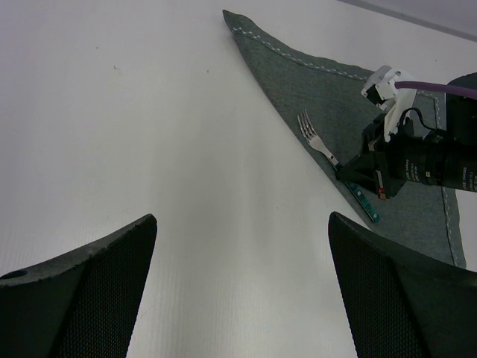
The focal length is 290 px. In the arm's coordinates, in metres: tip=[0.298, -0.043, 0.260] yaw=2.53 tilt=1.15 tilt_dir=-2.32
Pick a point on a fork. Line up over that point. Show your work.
Fork: at (308, 132)
Spot straight below the gripper: (184, 241)
Gap right in the picture ≈ 0.189 m
Gap up in the picture ≈ 0.174 m
Picture right, in the arm's axes = (cos(yaw), sin(yaw)) = (cos(2.53), sin(2.53)) = (-0.819, 0.574)
Picture up, in the arm's axes = (-sin(yaw), cos(yaw)) = (-0.574, -0.819)
Move = gap right * picture right + gap up * picture up = 0.189 * (-0.819, 0.574) + 0.174 * (-0.574, -0.819) = (-0.255, -0.034) m
New position = tip + move = (0.298, -0.043) + (-0.255, -0.034) = (0.043, -0.077) m
Distance to move = sqrt((-0.255)^2 + (-0.034)^2) = 0.257 m
Lined up already (within 0.02 m)? 0.257 >= 0.02, so no
